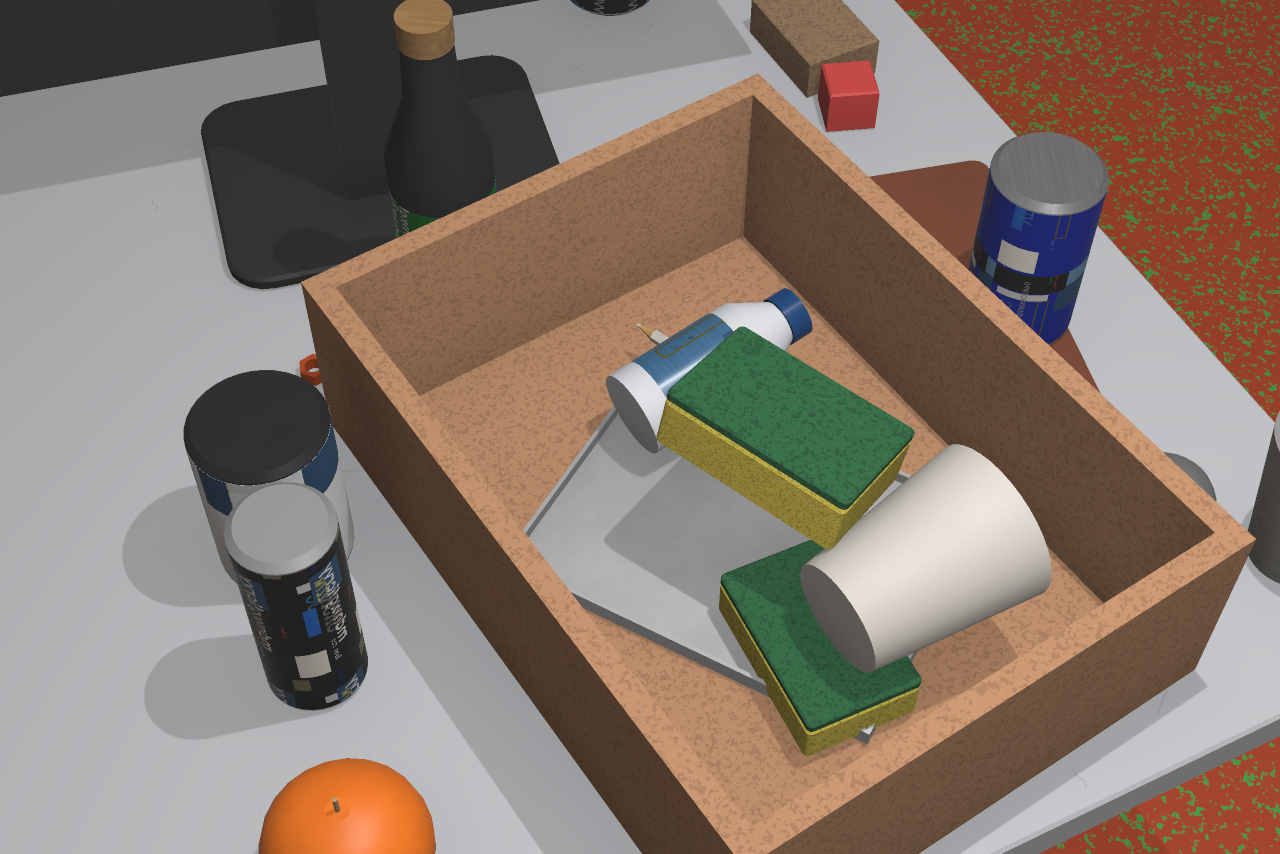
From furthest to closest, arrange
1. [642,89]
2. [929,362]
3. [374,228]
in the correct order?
[642,89] → [374,228] → [929,362]

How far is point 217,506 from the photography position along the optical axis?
0.928 meters

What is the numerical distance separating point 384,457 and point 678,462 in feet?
0.552

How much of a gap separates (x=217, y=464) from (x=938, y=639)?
36.6 cm

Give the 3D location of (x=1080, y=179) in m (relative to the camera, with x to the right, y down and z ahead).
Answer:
(0.245, -0.138, 1.014)

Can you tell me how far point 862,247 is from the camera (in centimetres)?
103.1

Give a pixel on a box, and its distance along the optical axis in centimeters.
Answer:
[811, 37], 123.0 centimeters

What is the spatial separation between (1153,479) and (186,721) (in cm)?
50.3

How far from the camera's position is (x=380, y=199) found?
3.807ft

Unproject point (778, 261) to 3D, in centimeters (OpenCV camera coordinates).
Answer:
(8.5, -10.2, 112.6)

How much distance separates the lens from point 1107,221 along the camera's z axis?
6.690 feet

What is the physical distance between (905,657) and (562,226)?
1.033 ft

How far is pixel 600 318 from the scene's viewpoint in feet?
3.634

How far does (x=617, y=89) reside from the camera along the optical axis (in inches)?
48.89

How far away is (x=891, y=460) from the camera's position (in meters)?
0.899

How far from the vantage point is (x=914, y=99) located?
123.7 centimetres

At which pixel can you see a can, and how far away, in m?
(298, 594), 0.856 m

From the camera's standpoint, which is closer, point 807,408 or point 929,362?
point 807,408

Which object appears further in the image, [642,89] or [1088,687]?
[642,89]
